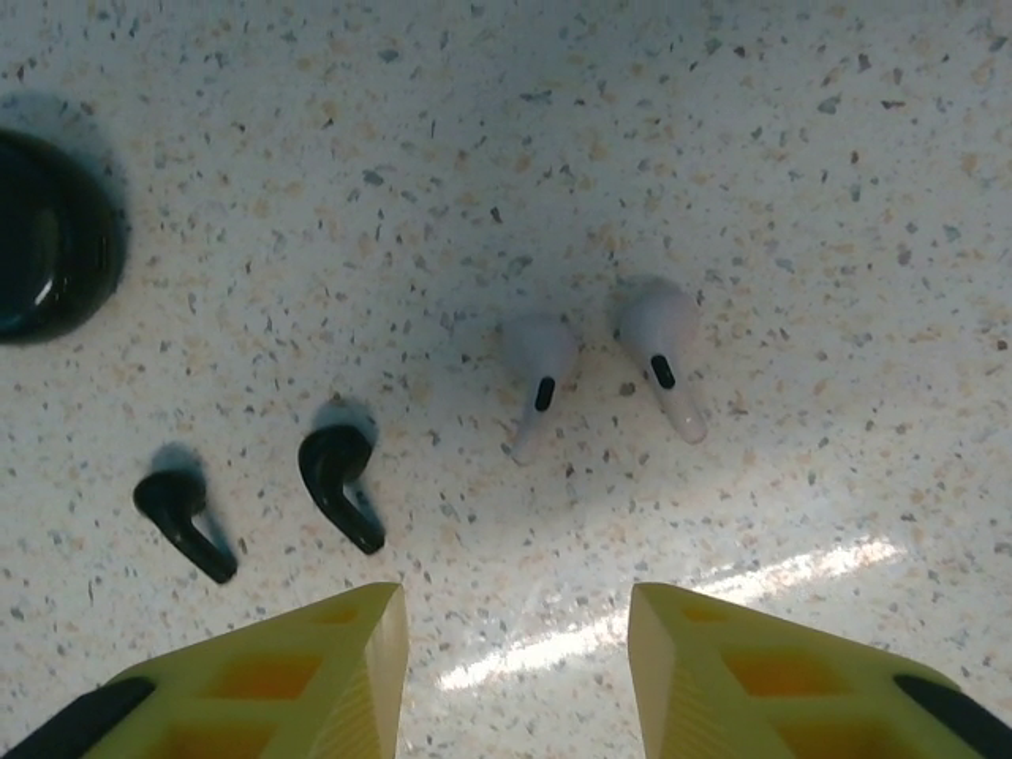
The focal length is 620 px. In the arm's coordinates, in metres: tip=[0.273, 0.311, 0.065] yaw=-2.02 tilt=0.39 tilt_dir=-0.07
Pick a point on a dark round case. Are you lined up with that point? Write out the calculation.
Dark round case: pixel (48, 237)
Where the gripper would land: (549, 511)
Gap right in the image ~ -0.106 m
Gap up in the image ~ 0.063 m
Image right, in the arm's axes = (cos(yaw), sin(yaw)) = (cos(-2.02), sin(-2.02)) = (-0.434, -0.901)
Image up, in the arm's axes = (-sin(yaw), cos(yaw)) = (0.901, -0.434)
Move = gap right * image right + gap up * image up = -0.106 * (-0.434, -0.901) + 0.063 * (0.901, -0.434) = (0.103, 0.068) m
Target = tip + move = (0.273, 0.311) + (0.103, 0.068) = (0.376, 0.379) m
Distance to move = sqrt(0.103**2 + 0.068**2) = 0.123 m
Lined up (within 0.02 m)? 0.123 >= 0.02, so no
